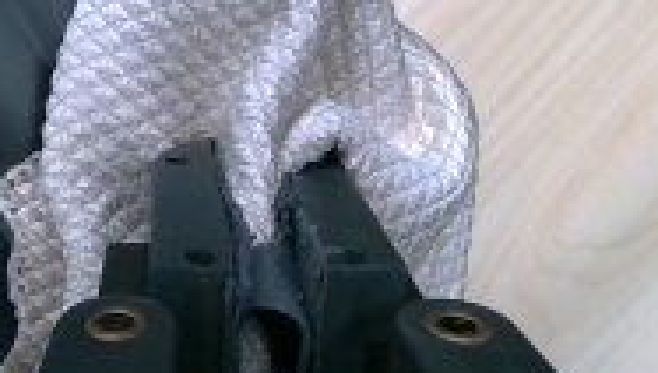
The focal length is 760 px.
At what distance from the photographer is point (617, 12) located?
340 mm

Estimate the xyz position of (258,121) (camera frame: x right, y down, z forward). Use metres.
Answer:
(-0.009, -0.008, 0.098)

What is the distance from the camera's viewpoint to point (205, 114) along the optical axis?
0.105m

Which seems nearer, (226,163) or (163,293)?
(163,293)

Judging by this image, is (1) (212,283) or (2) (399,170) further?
(2) (399,170)

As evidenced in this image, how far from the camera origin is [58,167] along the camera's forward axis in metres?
0.108

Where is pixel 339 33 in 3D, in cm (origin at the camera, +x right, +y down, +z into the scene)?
(0.1, -2.1, 10.5)

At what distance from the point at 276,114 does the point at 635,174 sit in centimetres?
24.5

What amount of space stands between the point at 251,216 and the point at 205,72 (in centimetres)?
2.2

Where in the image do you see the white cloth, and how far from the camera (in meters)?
(258, 43), 0.101 meters

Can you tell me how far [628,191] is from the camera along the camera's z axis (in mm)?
310

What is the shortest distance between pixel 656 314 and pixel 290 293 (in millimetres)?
240

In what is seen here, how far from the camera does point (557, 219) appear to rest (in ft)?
0.994

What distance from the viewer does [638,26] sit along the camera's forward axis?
33.8cm

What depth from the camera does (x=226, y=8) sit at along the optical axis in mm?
100

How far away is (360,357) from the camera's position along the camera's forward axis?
0.080 m

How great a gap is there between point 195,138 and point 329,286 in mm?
37

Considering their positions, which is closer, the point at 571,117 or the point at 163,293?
the point at 163,293
